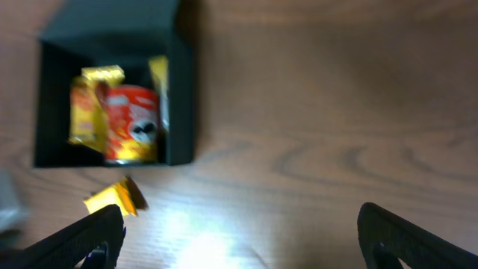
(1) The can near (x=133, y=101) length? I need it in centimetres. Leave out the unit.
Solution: 10.0
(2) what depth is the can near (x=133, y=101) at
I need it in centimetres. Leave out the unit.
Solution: 31.6
